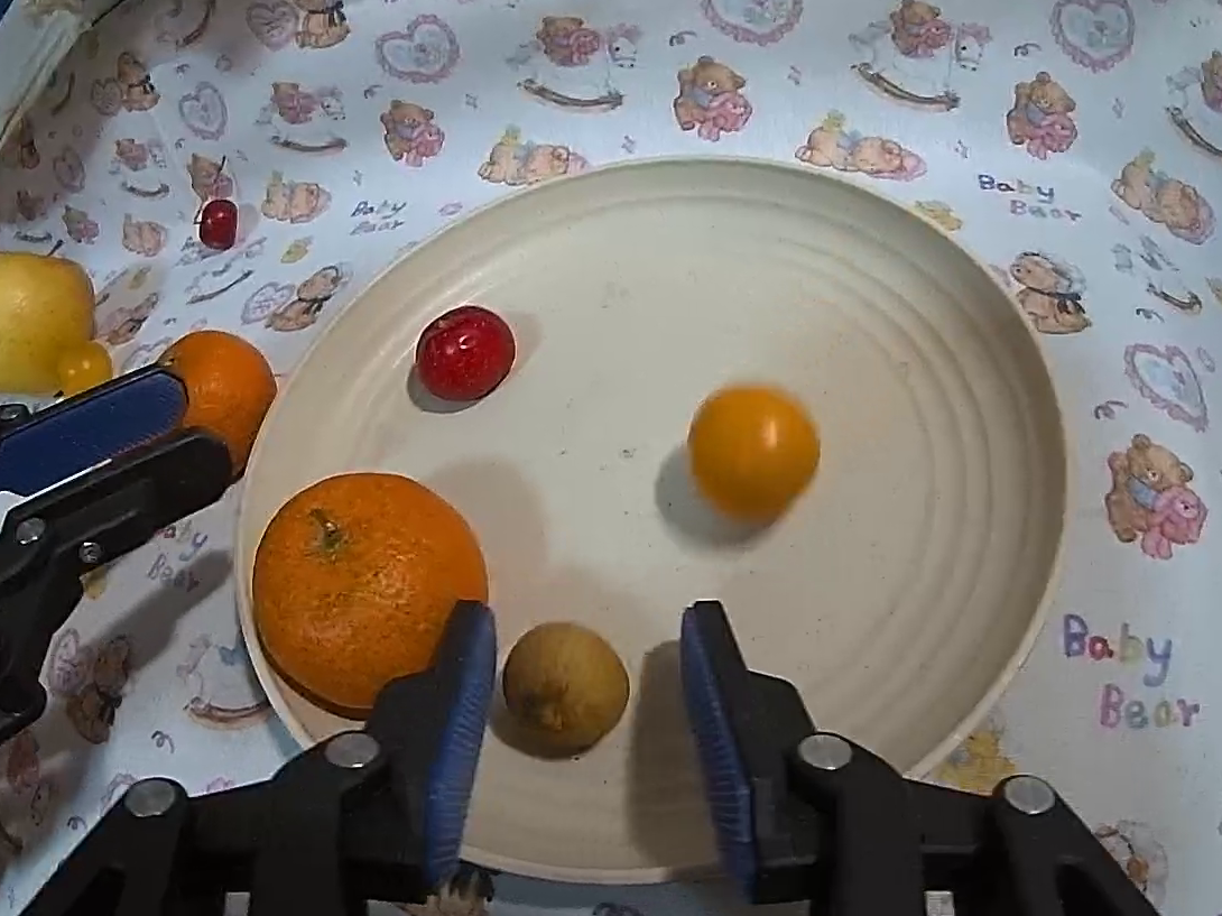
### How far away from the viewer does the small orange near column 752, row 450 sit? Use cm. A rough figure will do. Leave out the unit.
13

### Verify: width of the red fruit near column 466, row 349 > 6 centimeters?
no

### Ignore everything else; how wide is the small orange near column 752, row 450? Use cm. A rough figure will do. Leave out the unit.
3

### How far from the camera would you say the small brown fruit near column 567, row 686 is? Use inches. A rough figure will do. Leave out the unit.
5

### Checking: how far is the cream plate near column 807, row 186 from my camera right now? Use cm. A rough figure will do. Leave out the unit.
18

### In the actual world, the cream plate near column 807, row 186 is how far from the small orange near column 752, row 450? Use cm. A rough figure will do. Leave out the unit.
10

